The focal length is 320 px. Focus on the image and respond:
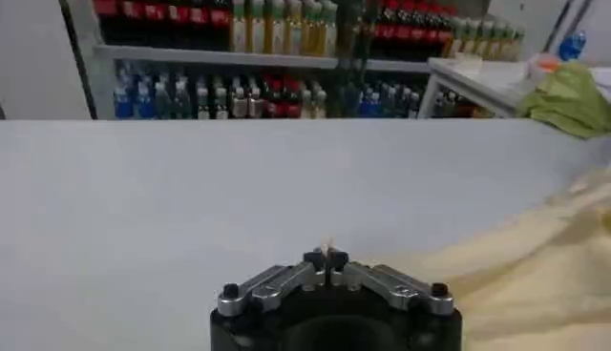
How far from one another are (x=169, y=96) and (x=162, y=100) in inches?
1.14

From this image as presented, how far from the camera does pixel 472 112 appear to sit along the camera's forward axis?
5.362 feet

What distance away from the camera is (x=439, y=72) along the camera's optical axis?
4.041 feet

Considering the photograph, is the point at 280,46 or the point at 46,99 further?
the point at 46,99

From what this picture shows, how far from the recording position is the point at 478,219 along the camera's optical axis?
0.403 metres

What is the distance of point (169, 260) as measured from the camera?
29.1 cm

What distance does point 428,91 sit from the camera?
132.2 cm

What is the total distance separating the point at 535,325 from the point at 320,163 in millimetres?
306

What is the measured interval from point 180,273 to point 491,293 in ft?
0.940

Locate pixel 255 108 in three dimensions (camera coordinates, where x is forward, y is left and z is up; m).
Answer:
(1.323, 0.216, 0.300)

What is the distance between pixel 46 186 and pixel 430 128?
620 millimetres

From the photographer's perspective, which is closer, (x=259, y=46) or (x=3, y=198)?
(x=3, y=198)

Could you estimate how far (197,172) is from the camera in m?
0.412

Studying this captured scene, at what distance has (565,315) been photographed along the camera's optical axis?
273 mm

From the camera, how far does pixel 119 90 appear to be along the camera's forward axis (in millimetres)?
1189

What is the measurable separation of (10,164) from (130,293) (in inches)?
10.37

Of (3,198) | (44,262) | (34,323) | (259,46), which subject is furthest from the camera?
(259,46)

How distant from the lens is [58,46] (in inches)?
60.59

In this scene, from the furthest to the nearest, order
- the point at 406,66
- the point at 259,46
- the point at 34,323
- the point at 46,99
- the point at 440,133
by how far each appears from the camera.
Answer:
the point at 46,99, the point at 406,66, the point at 259,46, the point at 440,133, the point at 34,323

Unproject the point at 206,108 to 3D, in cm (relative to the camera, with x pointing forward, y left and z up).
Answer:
(128.7, 41.0, 29.2)

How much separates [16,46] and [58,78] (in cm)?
19.2

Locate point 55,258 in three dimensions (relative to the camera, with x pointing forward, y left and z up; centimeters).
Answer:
(27.8, 22.3, -7.1)

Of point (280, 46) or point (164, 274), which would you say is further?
point (280, 46)
